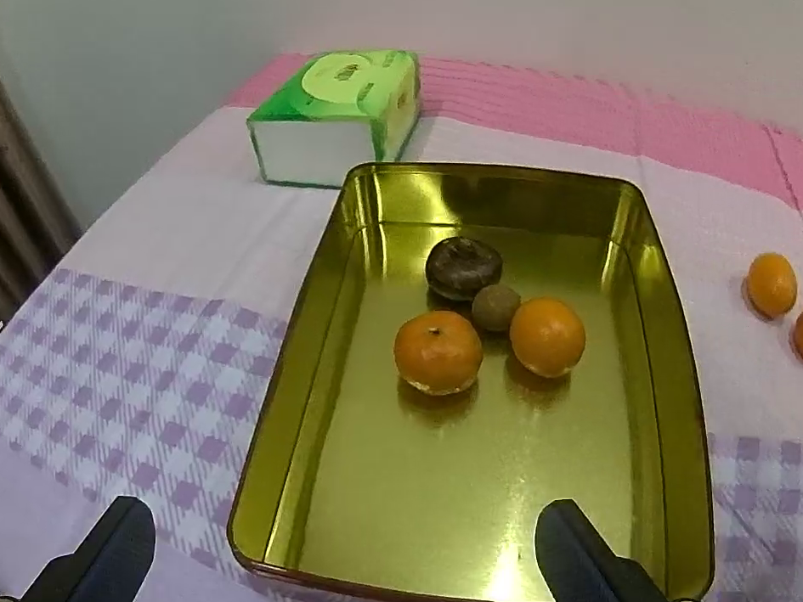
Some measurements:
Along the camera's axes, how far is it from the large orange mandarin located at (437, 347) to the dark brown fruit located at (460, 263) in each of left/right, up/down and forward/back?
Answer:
right by 2.1 cm, then up by 4.6 cm, then forward by 4.2 cm
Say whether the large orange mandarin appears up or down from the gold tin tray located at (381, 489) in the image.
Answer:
up
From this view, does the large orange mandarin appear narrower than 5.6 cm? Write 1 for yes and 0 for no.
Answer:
1
